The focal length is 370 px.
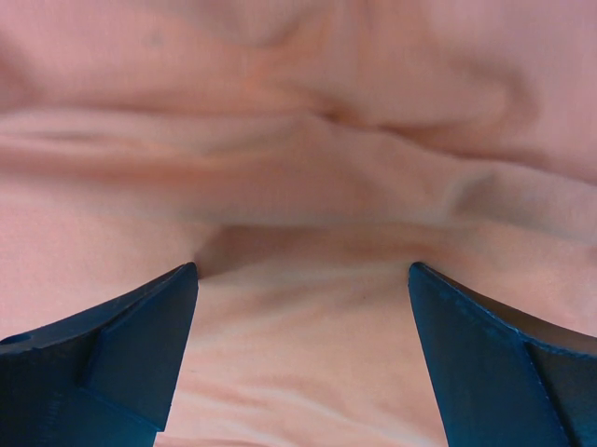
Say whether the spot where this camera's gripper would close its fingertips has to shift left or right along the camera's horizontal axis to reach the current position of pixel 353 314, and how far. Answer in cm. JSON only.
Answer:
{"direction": "right", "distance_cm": 2.2}

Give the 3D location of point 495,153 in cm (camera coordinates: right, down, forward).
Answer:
(6.4, -2.6, 12.3)

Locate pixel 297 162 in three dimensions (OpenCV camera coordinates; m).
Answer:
(-0.003, -0.023, 0.128)

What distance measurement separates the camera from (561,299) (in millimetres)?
153

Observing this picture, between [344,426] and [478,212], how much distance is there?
14.6 centimetres

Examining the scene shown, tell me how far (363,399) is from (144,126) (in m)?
0.168

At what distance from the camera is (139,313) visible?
0.098 m

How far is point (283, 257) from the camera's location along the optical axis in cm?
15.0

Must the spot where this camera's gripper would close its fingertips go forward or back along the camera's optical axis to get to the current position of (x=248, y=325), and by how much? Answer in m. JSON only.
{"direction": "forward", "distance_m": 0.021}

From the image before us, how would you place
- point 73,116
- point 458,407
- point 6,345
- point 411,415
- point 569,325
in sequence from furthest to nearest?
point 411,415
point 569,325
point 73,116
point 458,407
point 6,345

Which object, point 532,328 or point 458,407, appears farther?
point 458,407

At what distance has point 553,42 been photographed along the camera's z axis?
106 millimetres

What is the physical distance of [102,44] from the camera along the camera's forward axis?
113mm

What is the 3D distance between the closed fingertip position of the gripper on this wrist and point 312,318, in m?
0.028

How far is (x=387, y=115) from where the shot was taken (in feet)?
0.388

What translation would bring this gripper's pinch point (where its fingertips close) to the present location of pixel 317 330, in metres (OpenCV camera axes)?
(0.007, 0.029, 0.020)

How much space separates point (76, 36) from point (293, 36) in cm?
6.7

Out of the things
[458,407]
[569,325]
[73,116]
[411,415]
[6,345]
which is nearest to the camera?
[6,345]

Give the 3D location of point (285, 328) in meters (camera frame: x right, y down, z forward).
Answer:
(-0.009, 0.046, 0.170)

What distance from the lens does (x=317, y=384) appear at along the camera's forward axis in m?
0.190

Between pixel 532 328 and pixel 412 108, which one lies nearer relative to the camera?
pixel 532 328

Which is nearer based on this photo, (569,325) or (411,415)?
(569,325)

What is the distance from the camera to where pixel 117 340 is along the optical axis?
87mm

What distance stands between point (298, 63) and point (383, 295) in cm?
9.8

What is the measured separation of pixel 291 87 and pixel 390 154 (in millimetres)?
40

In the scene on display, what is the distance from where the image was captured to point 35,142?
0.130 m

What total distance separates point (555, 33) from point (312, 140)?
0.253ft
